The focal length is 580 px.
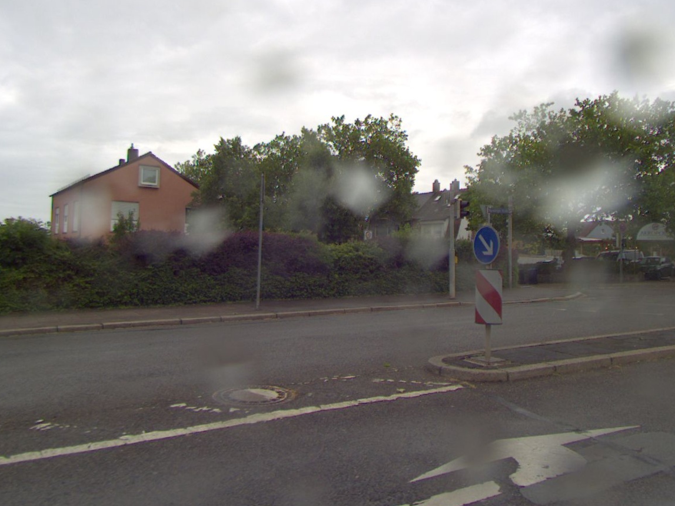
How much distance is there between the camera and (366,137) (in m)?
53.9

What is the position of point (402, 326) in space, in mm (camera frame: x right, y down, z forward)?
(742, 814, 6774)

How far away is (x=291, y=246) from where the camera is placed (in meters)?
16.6

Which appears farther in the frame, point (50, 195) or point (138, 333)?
point (50, 195)

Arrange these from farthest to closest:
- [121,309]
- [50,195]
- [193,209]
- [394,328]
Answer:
1. [50,195]
2. [193,209]
3. [121,309]
4. [394,328]

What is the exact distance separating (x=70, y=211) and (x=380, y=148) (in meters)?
26.6

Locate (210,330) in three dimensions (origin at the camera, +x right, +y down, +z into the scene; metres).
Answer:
(-3.31, 1.92, 15.04)

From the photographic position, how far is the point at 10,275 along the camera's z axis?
12.4 m

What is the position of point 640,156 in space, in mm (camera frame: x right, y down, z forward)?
(19286, -5958, 37441)

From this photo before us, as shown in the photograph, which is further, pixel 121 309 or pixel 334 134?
pixel 334 134

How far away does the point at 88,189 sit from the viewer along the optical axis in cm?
4015

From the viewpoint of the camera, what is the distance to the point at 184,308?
506 inches

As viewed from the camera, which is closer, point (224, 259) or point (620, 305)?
point (620, 305)

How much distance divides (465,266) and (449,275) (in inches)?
8.0

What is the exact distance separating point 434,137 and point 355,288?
11377mm

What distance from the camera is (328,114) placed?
56981 mm

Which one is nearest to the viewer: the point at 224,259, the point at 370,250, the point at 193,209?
the point at 224,259

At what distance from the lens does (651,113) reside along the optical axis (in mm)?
37475

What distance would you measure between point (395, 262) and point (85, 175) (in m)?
29.4

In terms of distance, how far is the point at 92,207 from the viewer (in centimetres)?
4034

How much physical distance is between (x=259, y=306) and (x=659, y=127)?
3416 cm

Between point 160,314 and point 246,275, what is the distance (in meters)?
4.24

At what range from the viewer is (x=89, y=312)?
463 inches
